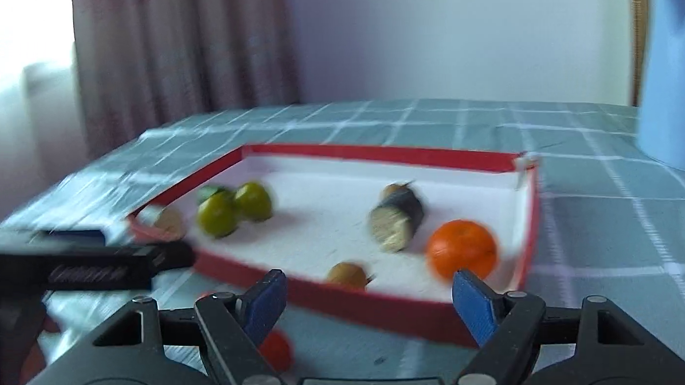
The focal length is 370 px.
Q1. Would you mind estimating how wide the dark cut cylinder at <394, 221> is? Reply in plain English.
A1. To grasp the dark cut cylinder at <394, 221>, the gripper must open about 4.2 cm.

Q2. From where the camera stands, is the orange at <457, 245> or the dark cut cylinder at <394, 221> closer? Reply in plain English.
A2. Of the dark cut cylinder at <394, 221> and the orange at <457, 245>, the one nearer the lens is the orange.

